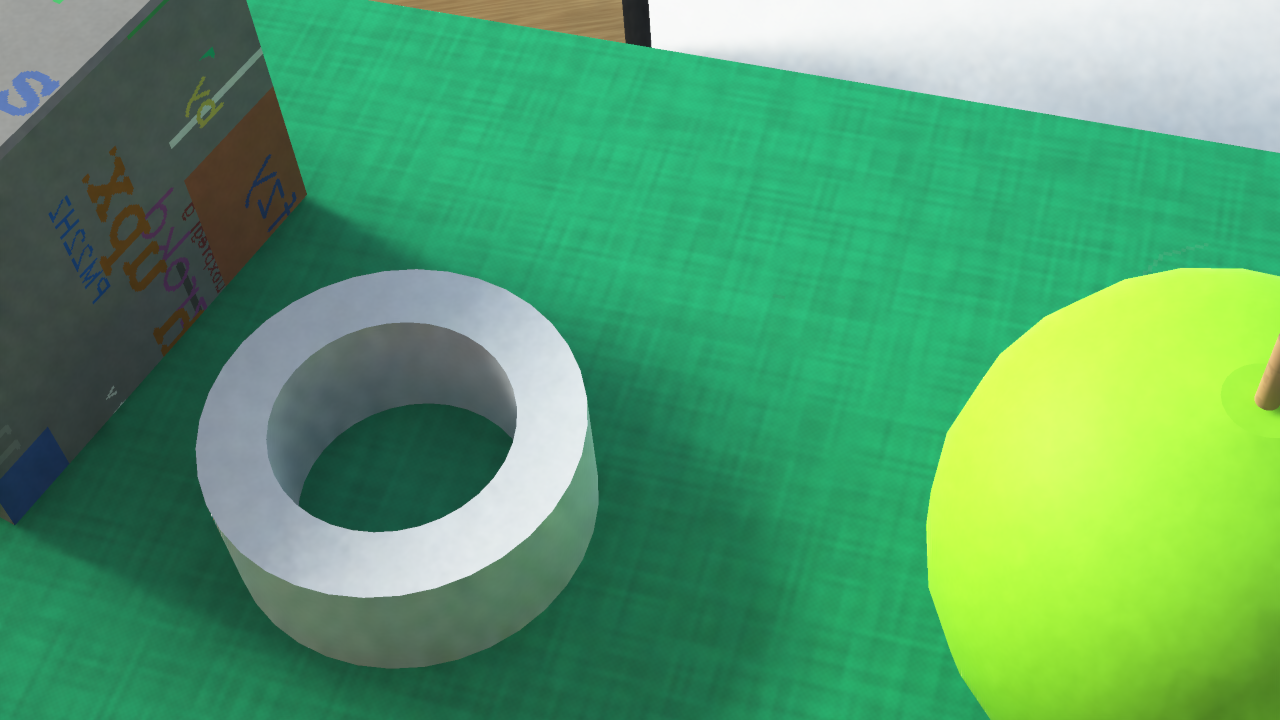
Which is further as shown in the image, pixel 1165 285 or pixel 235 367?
pixel 235 367

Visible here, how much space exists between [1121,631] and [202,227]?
0.468 ft

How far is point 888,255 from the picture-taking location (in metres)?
0.262

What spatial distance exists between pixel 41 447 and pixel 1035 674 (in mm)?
136

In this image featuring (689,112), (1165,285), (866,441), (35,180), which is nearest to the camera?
(1165,285)

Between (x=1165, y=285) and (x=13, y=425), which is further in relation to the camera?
(x=13, y=425)

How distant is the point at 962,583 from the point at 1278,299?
4.4 cm

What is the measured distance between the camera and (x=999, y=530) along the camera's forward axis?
184 millimetres

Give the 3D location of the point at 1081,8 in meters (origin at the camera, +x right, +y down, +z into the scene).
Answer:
(0.346, -0.275, 1.398)

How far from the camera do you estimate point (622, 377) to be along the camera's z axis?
25.2 cm

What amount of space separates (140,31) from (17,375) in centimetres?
4.7

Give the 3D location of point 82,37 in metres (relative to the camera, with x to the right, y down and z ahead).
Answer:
(-0.070, -0.040, 0.223)

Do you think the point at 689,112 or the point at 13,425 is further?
the point at 689,112

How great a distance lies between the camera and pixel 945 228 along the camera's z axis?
265 millimetres

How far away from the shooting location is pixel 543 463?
0.222 meters

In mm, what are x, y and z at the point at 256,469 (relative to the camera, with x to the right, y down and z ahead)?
(-48, 14, 224)

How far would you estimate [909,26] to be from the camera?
1397 mm

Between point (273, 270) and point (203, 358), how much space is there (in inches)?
0.71

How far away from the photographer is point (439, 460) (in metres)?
0.246

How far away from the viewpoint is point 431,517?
241 millimetres

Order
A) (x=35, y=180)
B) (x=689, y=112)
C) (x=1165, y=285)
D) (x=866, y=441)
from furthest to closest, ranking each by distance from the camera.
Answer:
1. (x=689, y=112)
2. (x=866, y=441)
3. (x=35, y=180)
4. (x=1165, y=285)

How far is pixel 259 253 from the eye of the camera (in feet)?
0.884
